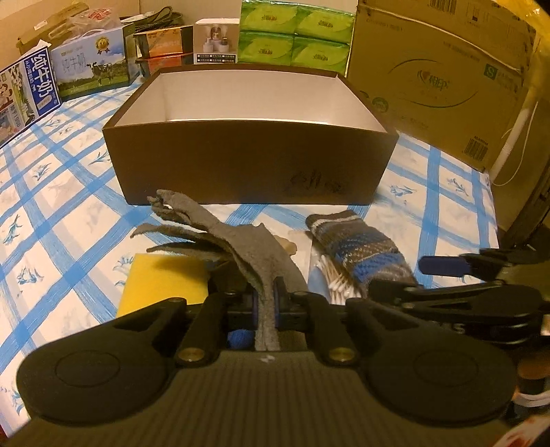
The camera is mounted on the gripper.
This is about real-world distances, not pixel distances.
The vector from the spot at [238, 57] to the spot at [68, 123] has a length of 0.469 metres.
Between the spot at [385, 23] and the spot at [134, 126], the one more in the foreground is the spot at [134, 126].
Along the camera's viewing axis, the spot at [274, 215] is 0.319 metres out.
